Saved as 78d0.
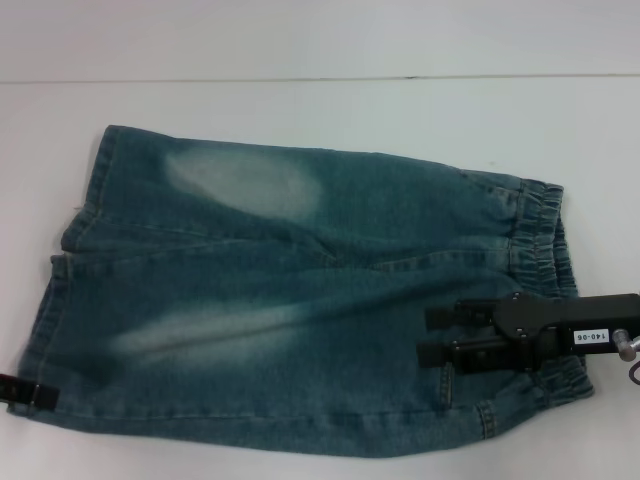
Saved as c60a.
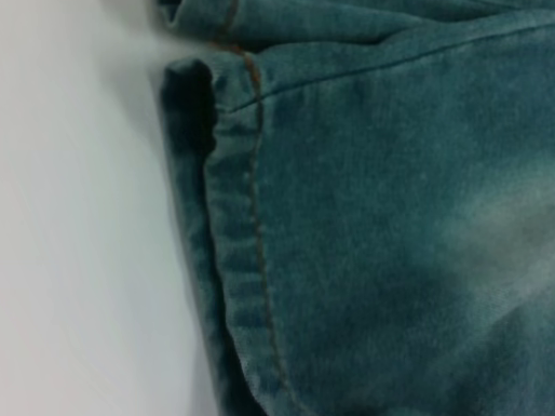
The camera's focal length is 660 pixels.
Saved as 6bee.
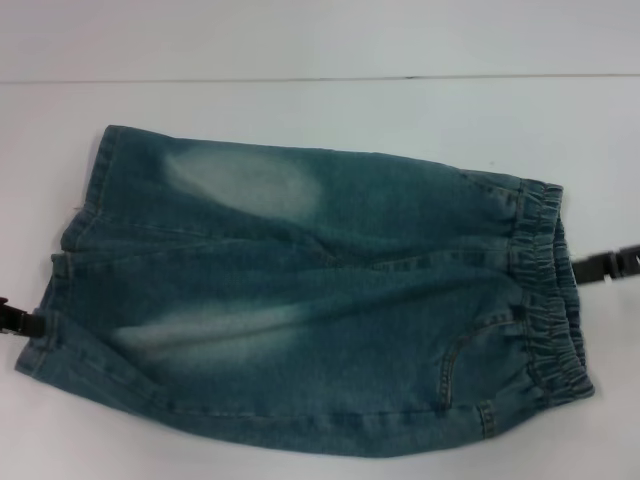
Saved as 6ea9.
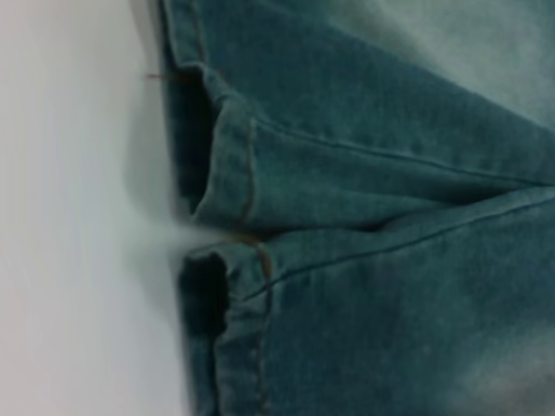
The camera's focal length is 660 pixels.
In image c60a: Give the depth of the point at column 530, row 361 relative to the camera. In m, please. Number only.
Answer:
0.274
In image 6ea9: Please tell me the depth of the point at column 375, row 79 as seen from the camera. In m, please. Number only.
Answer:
0.314
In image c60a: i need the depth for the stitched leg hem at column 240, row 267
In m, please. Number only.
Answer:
0.218
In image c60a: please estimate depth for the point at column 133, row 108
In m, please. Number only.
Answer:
0.209
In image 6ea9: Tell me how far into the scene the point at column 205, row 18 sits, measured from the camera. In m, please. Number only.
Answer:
0.275
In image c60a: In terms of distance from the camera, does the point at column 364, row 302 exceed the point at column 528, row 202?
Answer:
No.
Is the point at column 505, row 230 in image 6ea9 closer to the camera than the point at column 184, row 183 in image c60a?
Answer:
No.
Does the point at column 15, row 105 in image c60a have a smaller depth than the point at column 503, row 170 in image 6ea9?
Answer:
Yes.
